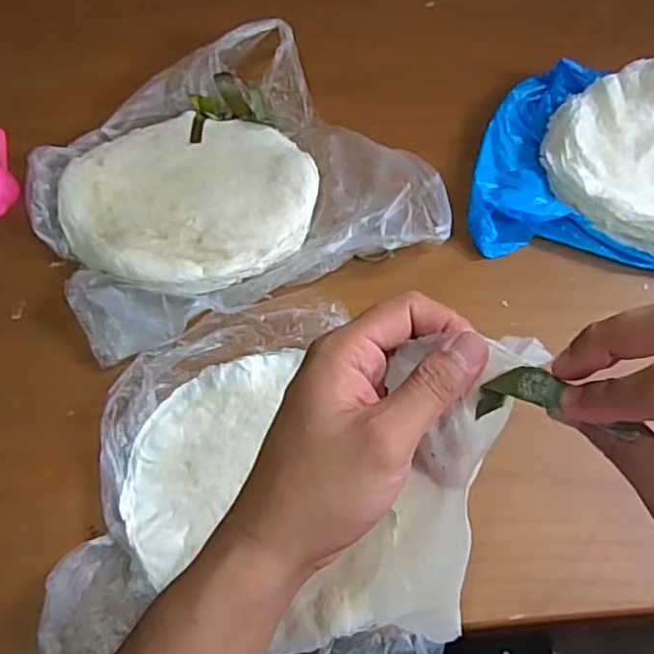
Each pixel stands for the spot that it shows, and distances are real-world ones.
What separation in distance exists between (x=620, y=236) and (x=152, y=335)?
404mm

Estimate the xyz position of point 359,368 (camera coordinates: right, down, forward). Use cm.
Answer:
(1.5, 1.8, 27.9)

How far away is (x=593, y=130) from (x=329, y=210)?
26.4 centimetres

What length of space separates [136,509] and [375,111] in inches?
17.73

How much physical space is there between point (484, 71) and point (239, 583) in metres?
0.612

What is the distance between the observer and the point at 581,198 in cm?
56.8

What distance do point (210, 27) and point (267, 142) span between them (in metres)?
0.234

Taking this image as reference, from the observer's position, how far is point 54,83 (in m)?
0.688

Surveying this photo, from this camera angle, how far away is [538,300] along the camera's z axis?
21.19 inches

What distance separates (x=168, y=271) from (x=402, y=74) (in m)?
0.356

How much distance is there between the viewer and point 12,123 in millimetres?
657

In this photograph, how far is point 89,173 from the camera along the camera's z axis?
580 millimetres

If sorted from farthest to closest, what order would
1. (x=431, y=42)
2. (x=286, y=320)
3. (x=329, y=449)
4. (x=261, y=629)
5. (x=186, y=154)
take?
(x=431, y=42) → (x=186, y=154) → (x=286, y=320) → (x=261, y=629) → (x=329, y=449)

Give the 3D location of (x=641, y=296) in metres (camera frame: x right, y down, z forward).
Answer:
(0.267, -0.026, 0.535)

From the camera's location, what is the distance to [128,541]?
16.57 inches

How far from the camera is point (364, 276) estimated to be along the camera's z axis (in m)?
0.544

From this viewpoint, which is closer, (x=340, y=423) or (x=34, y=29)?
(x=340, y=423)

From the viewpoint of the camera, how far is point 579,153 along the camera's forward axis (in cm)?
59.1

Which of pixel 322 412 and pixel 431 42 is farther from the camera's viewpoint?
pixel 431 42

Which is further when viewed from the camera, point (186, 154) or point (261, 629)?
point (186, 154)

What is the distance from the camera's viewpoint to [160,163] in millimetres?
593

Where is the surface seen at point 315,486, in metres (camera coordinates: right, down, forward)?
(-0.004, 0.063, 0.252)

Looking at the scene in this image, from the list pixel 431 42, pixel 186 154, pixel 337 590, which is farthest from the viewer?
pixel 431 42
